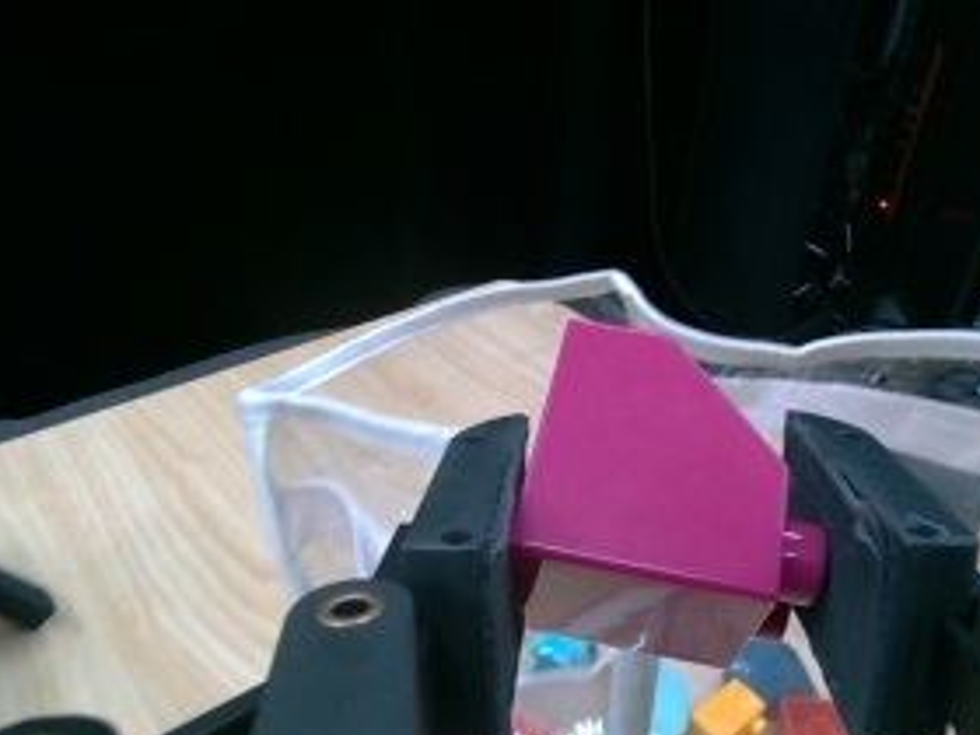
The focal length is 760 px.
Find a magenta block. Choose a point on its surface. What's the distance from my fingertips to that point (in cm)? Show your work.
Where the fingertips would meet: pixel (653, 464), depth: about 11.2 cm
Magenta block: pixel (649, 481), depth: about 9.2 cm
Forward = object depth - fingertip depth = 9.2 - 11.2 = -2.0 cm
Right of the fingertips: about -0.2 cm
Down from the fingertips: about 0.1 cm
Total distance = sqrt(forward^2 + right^2 + down^2) = sqrt((-2.0)^2 + (-0.2)^2 + 0.1^2) = 2.0 cm
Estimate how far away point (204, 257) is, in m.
1.385
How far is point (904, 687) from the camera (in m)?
0.075
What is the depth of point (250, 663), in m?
0.372
